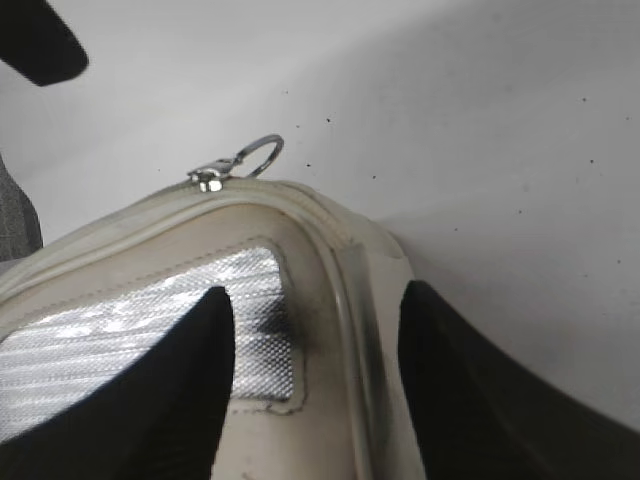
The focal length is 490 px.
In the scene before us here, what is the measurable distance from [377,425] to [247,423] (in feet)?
0.116

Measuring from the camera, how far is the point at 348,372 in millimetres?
118

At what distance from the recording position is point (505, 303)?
241 mm

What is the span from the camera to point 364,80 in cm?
27.2

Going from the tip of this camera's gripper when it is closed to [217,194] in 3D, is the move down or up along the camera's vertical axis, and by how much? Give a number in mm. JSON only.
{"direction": "up", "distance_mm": 33}

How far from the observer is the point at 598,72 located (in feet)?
0.778

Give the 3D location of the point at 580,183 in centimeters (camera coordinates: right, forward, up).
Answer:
(12.3, 23.6, 1.8)

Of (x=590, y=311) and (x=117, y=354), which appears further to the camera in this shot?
(x=590, y=311)

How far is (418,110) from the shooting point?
0.859 feet

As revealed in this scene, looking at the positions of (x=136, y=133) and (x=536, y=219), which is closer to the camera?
(x=536, y=219)

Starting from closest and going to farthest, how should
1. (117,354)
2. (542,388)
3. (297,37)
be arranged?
(542,388) < (117,354) < (297,37)

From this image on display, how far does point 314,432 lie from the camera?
12.1 centimetres

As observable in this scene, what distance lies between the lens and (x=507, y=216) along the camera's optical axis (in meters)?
0.244

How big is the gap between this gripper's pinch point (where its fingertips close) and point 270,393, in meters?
0.024

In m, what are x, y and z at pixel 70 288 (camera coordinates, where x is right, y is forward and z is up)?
(-0.078, 0.153, -0.021)

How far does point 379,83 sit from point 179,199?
0.534 ft

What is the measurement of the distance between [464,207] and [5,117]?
320mm

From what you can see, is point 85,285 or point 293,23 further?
point 293,23

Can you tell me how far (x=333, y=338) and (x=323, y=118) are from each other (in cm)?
18.0

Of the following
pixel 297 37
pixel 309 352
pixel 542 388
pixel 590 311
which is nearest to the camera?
pixel 542 388

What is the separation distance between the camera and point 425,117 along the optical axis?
260mm

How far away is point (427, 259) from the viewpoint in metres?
0.254

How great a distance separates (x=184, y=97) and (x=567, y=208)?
0.226m

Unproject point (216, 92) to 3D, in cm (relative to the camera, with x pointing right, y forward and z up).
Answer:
(-6.4, 30.0, 7.9)

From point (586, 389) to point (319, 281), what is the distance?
0.172m

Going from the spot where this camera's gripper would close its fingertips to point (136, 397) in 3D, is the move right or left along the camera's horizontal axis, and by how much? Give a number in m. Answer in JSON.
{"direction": "left", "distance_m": 0.027}

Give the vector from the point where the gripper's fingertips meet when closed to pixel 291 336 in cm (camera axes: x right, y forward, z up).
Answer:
(-0.7, 0.5, -0.4)
